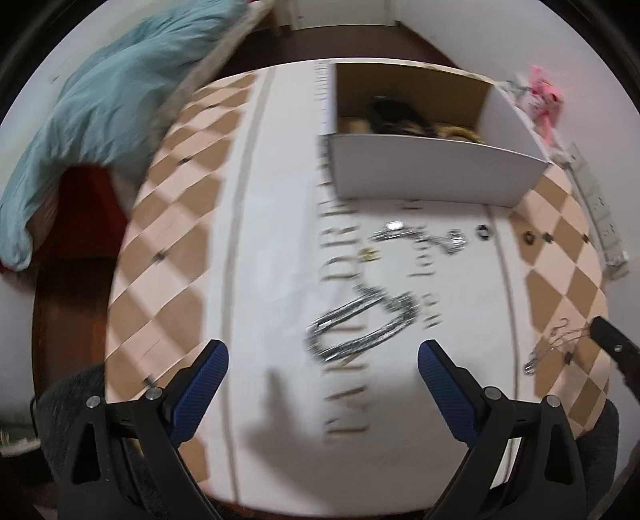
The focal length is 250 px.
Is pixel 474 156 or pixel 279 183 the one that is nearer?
pixel 474 156

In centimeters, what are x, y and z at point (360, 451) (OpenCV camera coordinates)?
(2.6, 12.4, 13.4)

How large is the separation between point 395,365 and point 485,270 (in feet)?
0.341

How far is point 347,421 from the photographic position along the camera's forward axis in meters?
0.143

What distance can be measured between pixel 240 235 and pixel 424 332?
0.161 metres

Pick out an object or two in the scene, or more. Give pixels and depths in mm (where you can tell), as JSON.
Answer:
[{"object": "thick silver chain bracelet", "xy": [360, 326]}, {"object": "open white cardboard box", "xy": [432, 176], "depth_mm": 158}, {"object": "blue blanket", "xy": [92, 108]}, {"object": "smaller silver bracelet", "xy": [420, 238]}]

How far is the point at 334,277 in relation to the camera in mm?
175

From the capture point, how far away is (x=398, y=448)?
13.2 cm

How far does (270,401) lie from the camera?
0.495 ft

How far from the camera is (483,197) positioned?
17.3 cm

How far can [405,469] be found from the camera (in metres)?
0.125

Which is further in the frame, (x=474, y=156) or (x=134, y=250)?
(x=134, y=250)

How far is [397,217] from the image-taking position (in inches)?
7.32

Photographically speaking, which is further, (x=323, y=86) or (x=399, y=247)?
(x=323, y=86)

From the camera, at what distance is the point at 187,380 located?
0.244 ft

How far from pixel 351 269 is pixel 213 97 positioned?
34.7cm

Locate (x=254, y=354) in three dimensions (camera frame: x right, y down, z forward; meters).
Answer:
(-0.048, 0.059, 0.163)

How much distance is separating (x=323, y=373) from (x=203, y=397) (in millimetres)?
91
